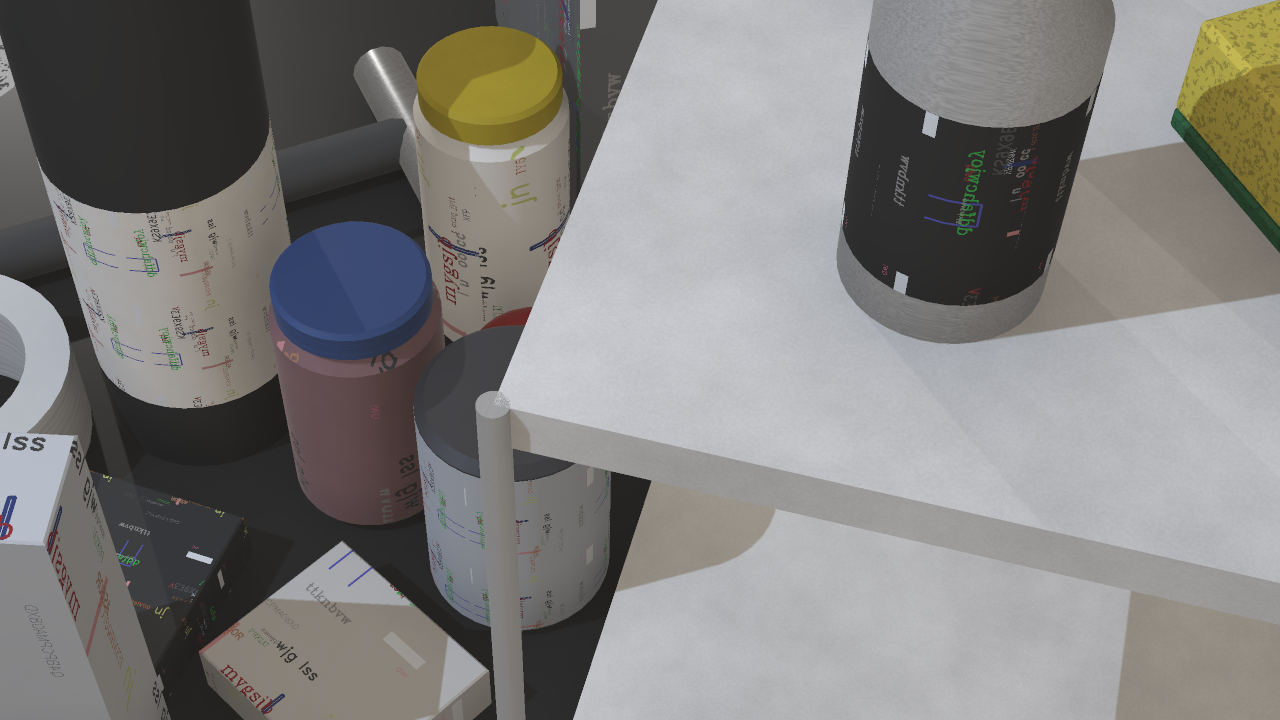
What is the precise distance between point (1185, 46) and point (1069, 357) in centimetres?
13.3

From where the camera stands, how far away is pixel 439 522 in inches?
29.21

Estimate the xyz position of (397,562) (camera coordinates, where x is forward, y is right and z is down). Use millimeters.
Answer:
(802, -100, 84)

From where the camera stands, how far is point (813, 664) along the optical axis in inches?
29.77

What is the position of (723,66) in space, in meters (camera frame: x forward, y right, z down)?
(0.569, 0.025, -0.086)

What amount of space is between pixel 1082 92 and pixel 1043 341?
8.1 cm

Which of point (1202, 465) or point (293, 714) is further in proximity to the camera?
point (293, 714)

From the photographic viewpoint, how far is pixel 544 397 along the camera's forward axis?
0.488 m

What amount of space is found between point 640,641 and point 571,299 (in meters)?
0.282

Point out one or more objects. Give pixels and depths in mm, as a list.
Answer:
- box [343,653]: 743 mm

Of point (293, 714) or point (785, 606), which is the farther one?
point (785, 606)

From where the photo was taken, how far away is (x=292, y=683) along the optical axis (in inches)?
28.91

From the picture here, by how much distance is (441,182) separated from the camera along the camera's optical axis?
794mm

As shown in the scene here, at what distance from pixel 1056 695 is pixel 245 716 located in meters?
0.313

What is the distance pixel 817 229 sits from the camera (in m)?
0.528

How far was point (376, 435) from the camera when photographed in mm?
761

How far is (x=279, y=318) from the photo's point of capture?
731 mm

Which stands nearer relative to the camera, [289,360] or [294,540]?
[289,360]
